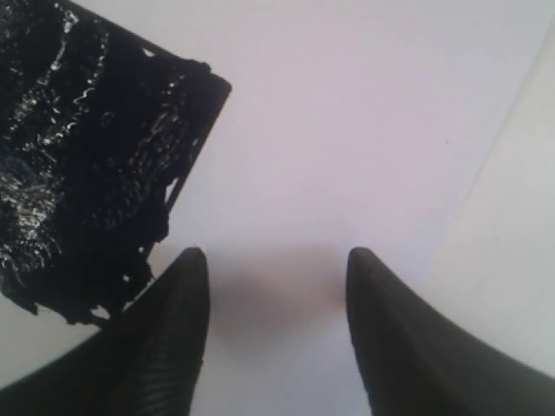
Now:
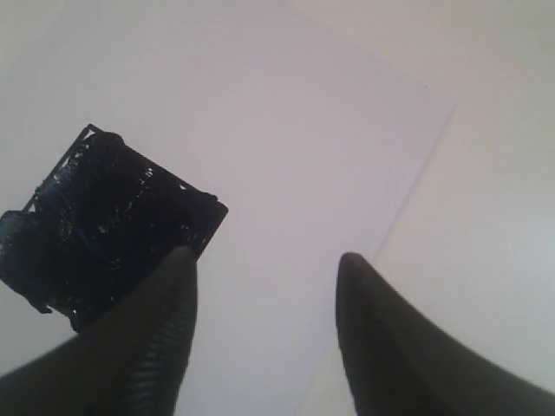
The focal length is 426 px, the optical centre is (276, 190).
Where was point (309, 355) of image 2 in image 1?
hidden
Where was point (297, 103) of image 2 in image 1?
out of view
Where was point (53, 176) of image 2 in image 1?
out of view
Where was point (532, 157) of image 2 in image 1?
out of view
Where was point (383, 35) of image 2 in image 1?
out of view
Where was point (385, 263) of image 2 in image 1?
[506, 180]
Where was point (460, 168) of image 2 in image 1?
out of view
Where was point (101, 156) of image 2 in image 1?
out of view
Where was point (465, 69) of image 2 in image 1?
out of view
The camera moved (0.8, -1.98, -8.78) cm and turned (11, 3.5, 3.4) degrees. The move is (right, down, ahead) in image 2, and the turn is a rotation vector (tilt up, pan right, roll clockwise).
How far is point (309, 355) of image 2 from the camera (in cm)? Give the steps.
Match in image 1: hidden, so can't triangulate
Estimated depth ≈ 21.7 cm
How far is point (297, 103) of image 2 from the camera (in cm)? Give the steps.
Match in image 1: out of view, so can't triangulate
Estimated depth ≈ 24.9 cm
